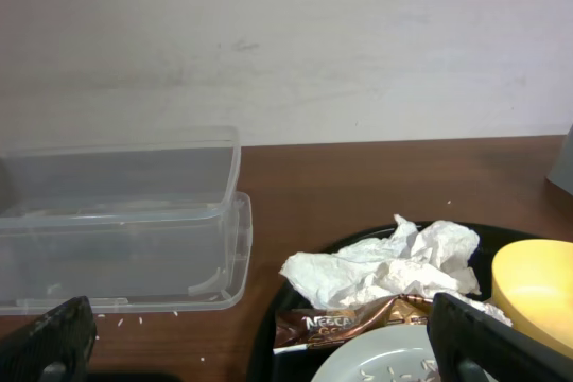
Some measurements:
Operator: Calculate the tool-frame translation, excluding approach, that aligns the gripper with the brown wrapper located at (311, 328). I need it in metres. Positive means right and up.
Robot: 0.036, -0.137
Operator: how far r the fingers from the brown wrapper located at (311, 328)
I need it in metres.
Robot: 0.185
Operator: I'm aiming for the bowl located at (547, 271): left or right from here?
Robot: right
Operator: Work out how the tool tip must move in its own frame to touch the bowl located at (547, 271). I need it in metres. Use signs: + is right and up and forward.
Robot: 0.242, -0.117, 0.161
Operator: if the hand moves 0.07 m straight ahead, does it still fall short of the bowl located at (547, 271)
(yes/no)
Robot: Yes
